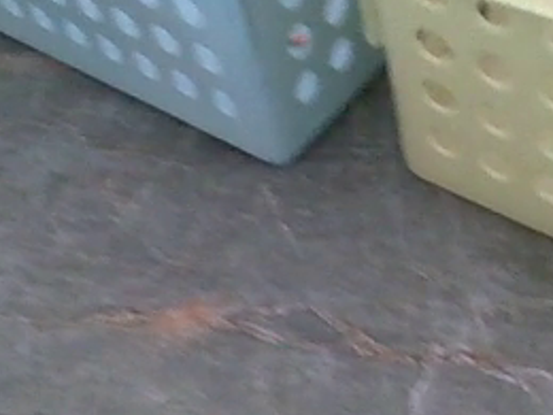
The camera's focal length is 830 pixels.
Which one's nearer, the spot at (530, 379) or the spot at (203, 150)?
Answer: spot at (530, 379)
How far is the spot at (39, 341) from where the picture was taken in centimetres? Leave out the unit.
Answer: 21.2
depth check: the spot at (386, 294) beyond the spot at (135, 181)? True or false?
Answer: false
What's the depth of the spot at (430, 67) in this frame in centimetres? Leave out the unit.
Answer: 17.6
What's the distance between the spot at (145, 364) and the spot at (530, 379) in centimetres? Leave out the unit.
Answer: 8.9
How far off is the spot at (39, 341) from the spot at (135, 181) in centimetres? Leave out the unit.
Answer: 5.2
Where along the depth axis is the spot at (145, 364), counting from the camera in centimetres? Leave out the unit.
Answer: 20.1
